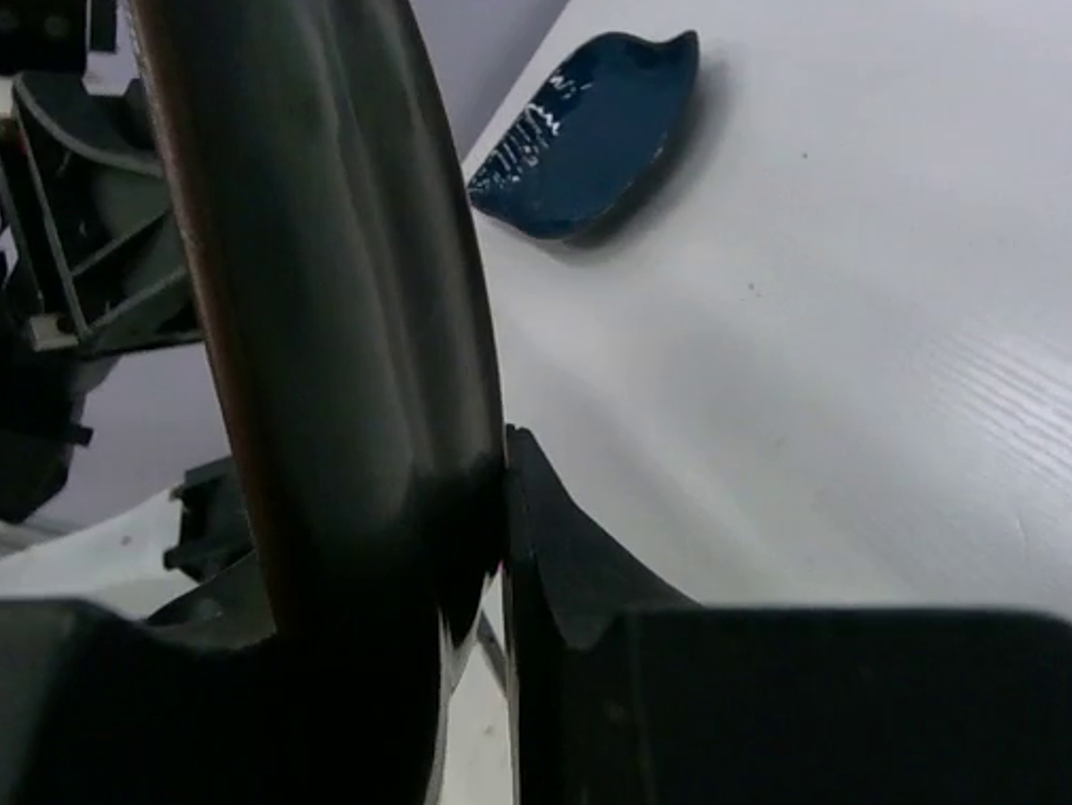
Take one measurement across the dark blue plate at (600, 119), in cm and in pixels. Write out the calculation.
Physical size ≈ 15.1 cm
Edge pixels: (514, 225), (663, 43)
Size in the image = √((663 - 514)² + (225 - 43)²) = 235 px
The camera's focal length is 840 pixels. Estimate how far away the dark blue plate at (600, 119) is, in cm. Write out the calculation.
Distance = focal length × physical size / size in the image = 840 × 15.1 / 235 = 54.0 cm
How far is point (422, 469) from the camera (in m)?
0.097
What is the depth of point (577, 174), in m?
0.557
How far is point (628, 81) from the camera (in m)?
0.538
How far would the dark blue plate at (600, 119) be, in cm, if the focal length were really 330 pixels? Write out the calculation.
Distance = focal length × physical size / size in the image = 330 × 15.1 / 235 = 21.2 cm
